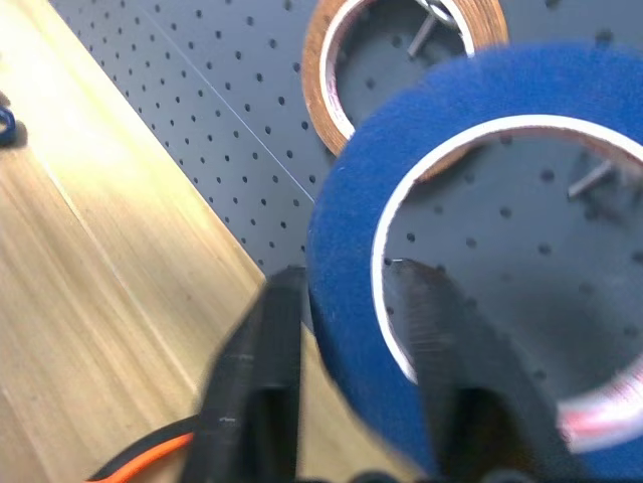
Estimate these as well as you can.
Input: Which is the far one, point <143, 384> or point <376, 316>?
Output: point <143, 384>
Input: Looking at this photo, what's the depth of point <386, 67> (centimetres)? Round it. Digits only.
Output: 18
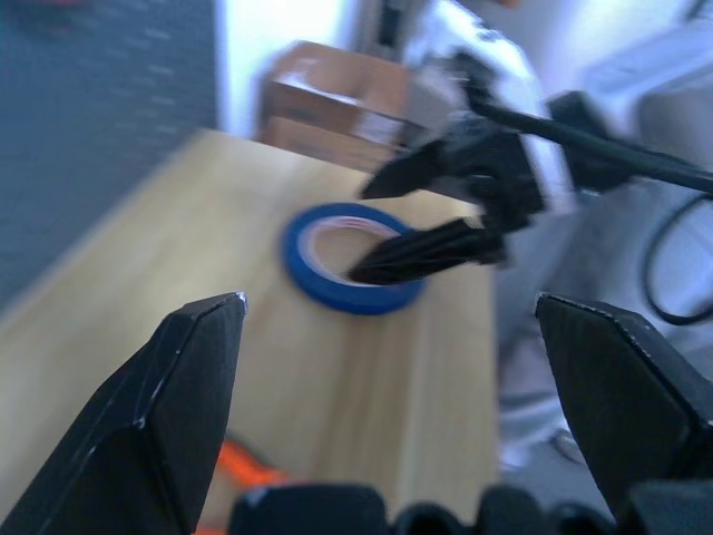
Input: Which is the far one, point <271, 174> or point <672, 164>?
Output: point <271, 174>
Input: Looking at this photo, what's the depth of point <118, 379> (centimetres)? Round it. Digits only.
Output: 6
